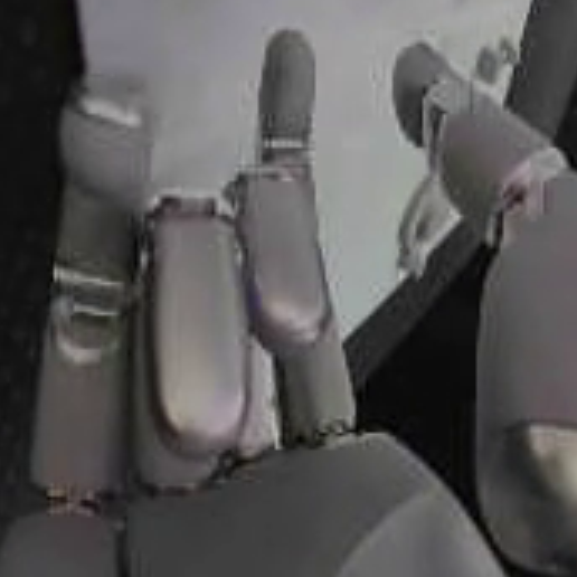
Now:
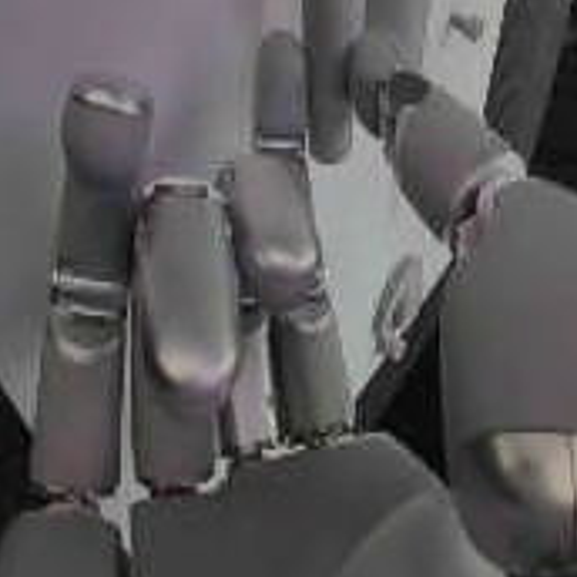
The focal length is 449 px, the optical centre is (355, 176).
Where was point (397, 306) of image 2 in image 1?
[425, 215]
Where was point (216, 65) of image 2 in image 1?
out of view
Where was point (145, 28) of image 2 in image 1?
out of view
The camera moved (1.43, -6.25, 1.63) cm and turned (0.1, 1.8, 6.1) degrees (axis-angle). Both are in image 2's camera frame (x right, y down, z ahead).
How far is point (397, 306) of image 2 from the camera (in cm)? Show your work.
Match in image 1: (425, 215)
Lens distortion: too large to triangulate
Depth by eye ≈ 35.1 cm
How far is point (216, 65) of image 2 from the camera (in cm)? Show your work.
Match in image 1: out of view, so can't triangulate
Depth by eye ≈ 13.5 cm
